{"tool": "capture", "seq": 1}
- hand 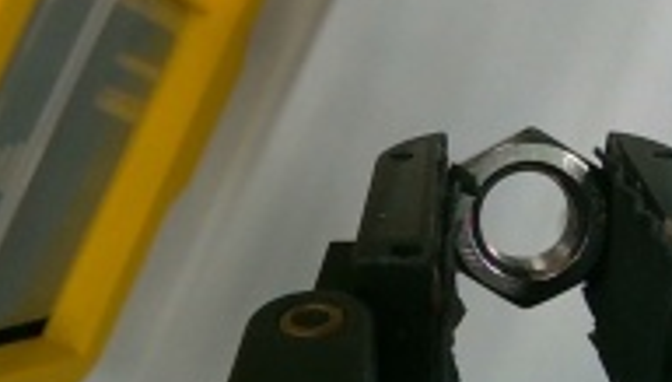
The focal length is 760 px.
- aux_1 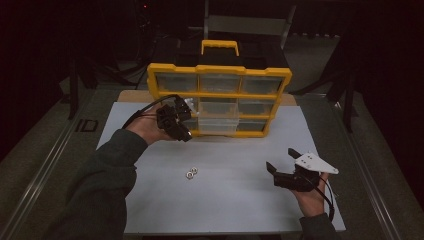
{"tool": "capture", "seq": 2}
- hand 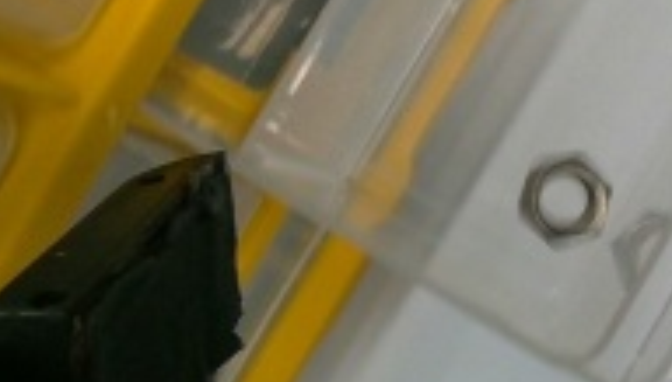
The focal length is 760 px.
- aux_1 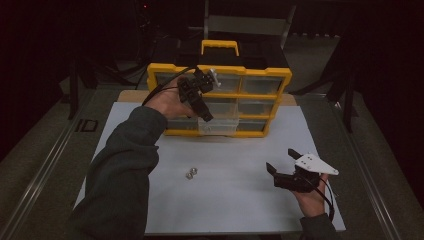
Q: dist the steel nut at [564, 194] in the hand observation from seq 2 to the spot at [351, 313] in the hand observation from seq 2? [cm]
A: Around 10.3 centimeters.
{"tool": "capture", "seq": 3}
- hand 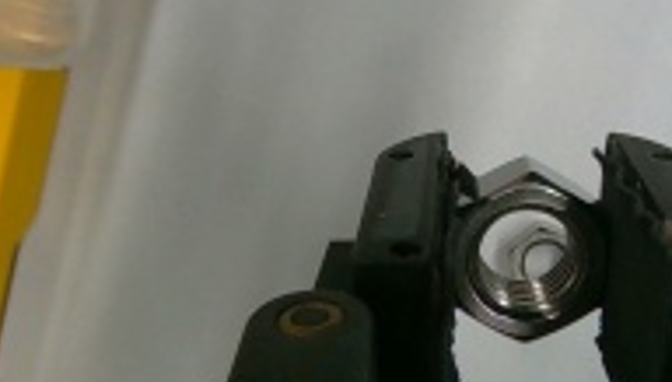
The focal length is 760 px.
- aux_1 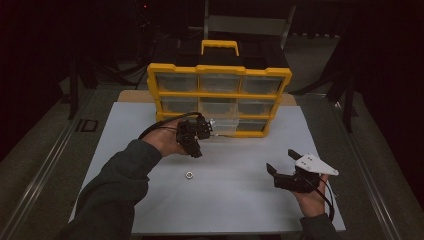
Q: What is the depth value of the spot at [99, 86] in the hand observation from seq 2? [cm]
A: Around 12.2 centimeters.
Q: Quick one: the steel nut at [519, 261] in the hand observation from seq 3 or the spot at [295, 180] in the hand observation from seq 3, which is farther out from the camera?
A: The spot at [295, 180] in the hand observation from seq 3.
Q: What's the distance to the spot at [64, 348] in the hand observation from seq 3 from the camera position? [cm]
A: Around 26.5 centimeters.
